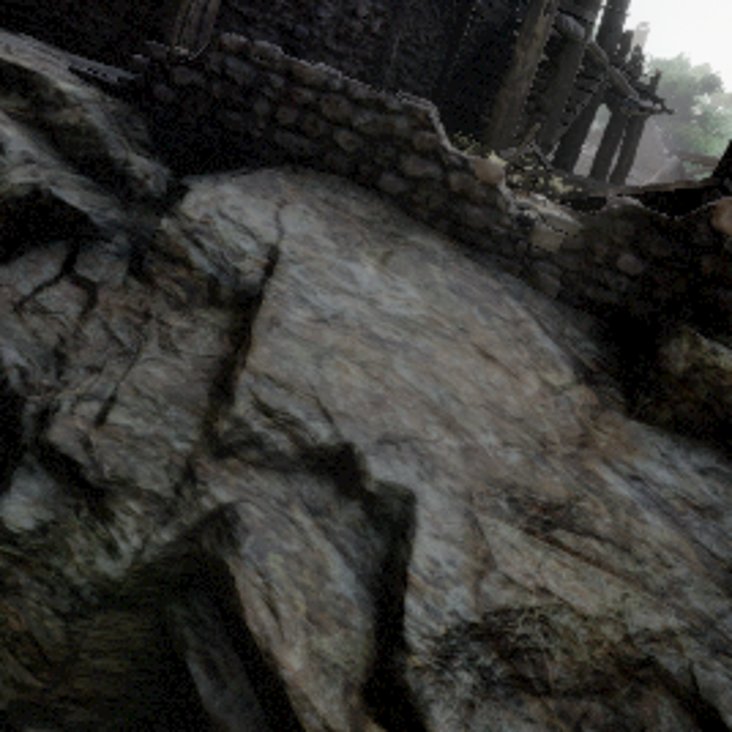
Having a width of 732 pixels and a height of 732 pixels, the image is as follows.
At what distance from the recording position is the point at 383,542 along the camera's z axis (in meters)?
4.61

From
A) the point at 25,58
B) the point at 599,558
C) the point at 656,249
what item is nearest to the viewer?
the point at 599,558

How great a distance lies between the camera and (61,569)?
4784mm

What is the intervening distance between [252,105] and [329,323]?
221cm

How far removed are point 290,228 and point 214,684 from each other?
2.95 meters

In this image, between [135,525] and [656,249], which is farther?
[656,249]

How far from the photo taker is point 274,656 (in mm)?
4211

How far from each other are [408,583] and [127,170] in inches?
151

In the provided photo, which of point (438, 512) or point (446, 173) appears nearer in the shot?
point (438, 512)

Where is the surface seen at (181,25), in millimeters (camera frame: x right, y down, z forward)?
(-1825, -3347, 8631)

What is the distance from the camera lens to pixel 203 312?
18.5ft

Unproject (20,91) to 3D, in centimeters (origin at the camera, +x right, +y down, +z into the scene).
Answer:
(-258, -204, 648)

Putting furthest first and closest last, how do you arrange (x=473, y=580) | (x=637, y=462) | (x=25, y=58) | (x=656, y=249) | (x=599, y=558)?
(x=25, y=58) > (x=656, y=249) > (x=637, y=462) > (x=599, y=558) > (x=473, y=580)

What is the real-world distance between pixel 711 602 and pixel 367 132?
3.85m

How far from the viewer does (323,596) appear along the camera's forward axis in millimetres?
4402

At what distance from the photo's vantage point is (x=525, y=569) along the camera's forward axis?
4.45m

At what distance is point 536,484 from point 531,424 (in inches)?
18.2

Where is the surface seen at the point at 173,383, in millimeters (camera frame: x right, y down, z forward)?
(-1140, 112, 5139)

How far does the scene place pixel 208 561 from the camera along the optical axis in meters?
4.58

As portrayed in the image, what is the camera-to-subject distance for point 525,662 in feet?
14.1

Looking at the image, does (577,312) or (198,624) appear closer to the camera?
(198,624)

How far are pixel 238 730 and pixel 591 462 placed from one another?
8.12 feet

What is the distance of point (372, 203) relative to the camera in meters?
6.32
